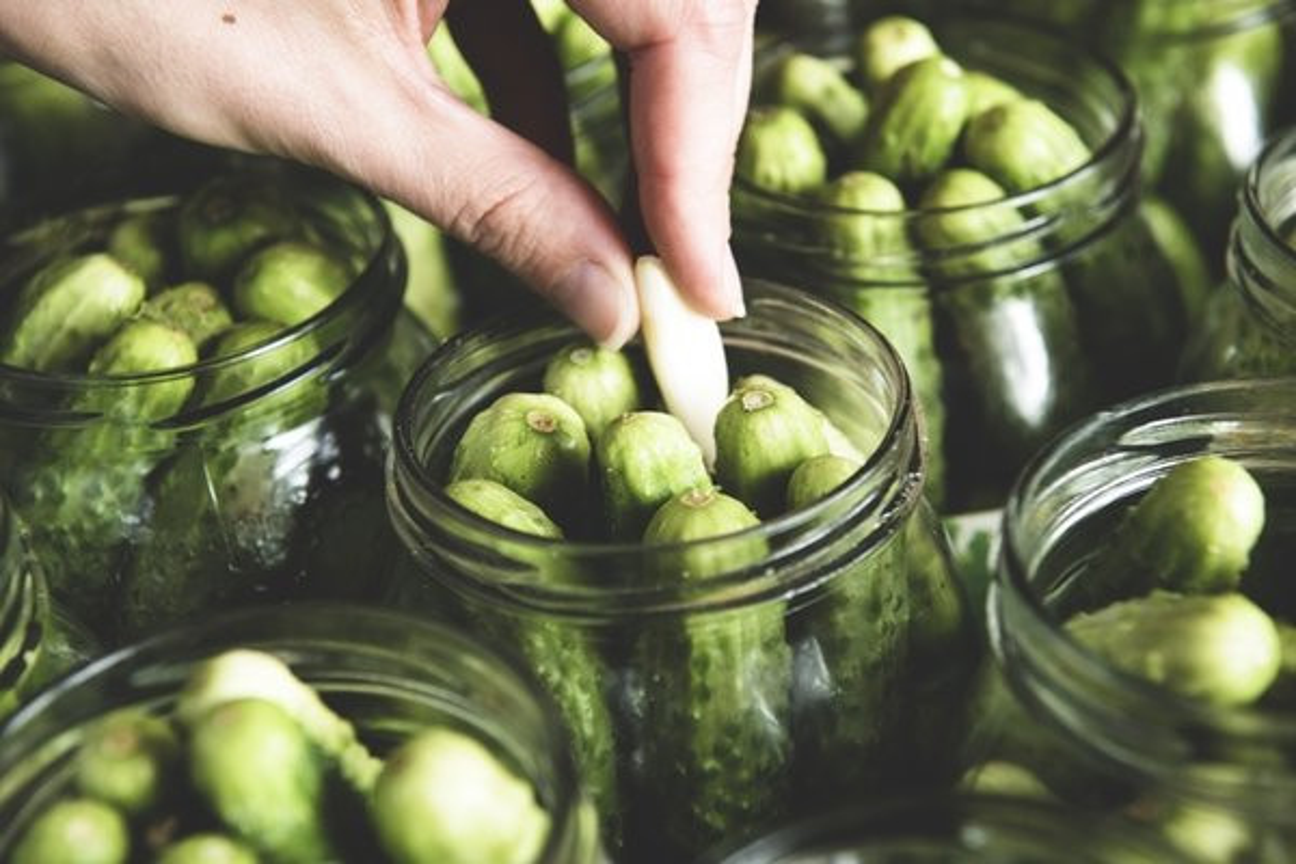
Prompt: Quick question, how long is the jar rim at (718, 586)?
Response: 88 mm

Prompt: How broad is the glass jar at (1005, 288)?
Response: 92 mm

